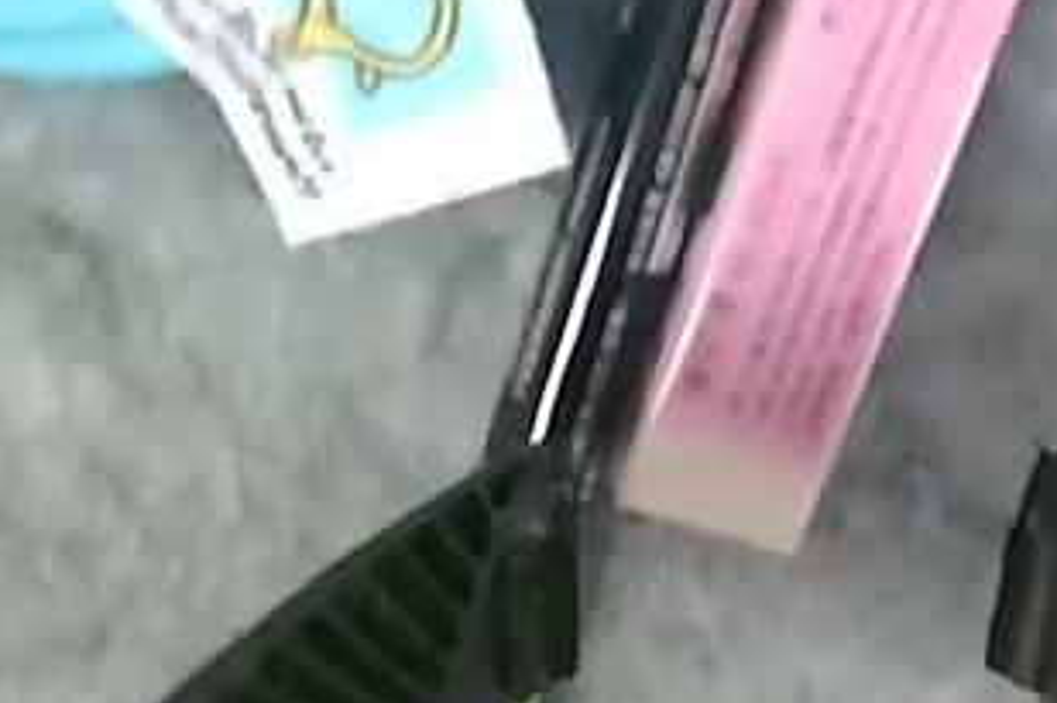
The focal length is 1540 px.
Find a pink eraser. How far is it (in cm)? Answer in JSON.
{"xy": [839, 252], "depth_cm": 12.1}
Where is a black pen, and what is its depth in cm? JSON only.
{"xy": [616, 252], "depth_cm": 12.7}
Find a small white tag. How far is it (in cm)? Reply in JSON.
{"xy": [324, 53], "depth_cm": 12.4}
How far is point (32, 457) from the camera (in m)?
0.138
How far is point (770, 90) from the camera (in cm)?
11.8
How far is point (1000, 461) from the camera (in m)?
0.141
